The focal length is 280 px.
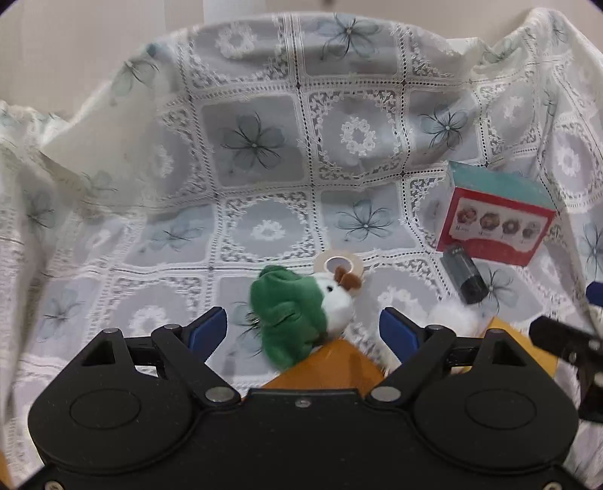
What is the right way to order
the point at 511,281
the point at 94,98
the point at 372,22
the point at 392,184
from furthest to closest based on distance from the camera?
the point at 392,184 > the point at 511,281 > the point at 372,22 > the point at 94,98

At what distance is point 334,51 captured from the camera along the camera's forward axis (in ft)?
0.820

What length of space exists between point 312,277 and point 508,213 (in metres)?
0.228

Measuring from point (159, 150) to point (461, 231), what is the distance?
367 mm

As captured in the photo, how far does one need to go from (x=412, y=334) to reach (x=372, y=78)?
0.283 m

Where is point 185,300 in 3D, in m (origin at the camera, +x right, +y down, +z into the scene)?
(-0.119, 0.054, 0.259)

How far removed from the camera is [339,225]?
1.172 ft

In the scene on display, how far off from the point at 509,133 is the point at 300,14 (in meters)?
0.307

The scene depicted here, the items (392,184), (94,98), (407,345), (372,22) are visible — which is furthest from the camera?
(392,184)

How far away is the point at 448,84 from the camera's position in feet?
0.912

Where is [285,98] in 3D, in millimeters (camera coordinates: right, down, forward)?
(-21, -160, 275)

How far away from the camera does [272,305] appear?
204mm

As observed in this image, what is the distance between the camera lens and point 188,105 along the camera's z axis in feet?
0.856

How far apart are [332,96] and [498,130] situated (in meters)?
0.228

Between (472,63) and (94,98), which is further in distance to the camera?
(472,63)

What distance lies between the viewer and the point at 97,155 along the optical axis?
0.873 feet

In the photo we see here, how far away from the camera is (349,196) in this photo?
355 mm

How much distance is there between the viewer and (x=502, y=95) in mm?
271

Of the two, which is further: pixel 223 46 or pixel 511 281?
pixel 511 281

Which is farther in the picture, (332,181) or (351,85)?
(332,181)

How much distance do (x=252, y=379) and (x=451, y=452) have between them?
0.632 feet

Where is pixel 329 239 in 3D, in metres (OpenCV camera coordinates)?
(0.029, -0.008, 0.335)

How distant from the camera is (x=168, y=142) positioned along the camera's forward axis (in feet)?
0.937
